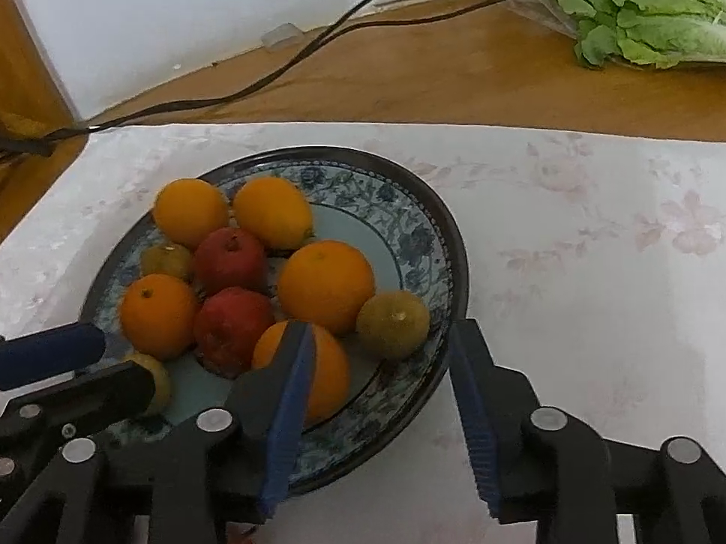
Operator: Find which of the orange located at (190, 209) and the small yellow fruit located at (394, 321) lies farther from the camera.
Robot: The orange lies farther out.
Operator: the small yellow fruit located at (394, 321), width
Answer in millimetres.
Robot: Best guess: 24 mm.
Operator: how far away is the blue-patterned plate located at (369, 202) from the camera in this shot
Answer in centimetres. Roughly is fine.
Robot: 21 cm.
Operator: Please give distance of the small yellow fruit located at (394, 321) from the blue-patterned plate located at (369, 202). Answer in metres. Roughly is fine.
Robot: approx 0.08 m
